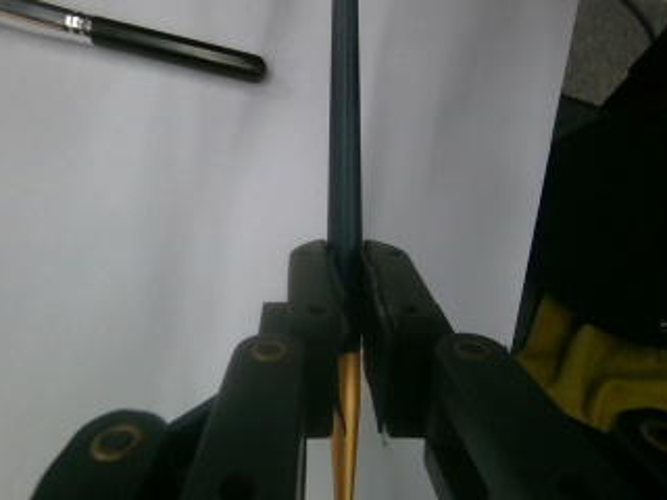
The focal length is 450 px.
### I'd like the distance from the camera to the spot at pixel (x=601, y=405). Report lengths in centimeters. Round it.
It's 26 centimeters away.

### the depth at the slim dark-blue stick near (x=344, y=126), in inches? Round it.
Roughly 4 inches.

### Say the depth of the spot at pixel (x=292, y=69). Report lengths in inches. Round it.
Roughly 8 inches from the viewpoint.

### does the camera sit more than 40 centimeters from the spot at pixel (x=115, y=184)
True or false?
false

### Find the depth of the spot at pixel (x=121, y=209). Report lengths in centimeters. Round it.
The spot at pixel (x=121, y=209) sits about 18 centimeters away.

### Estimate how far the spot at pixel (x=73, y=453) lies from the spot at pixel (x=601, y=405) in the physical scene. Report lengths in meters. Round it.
Around 0.28 meters.

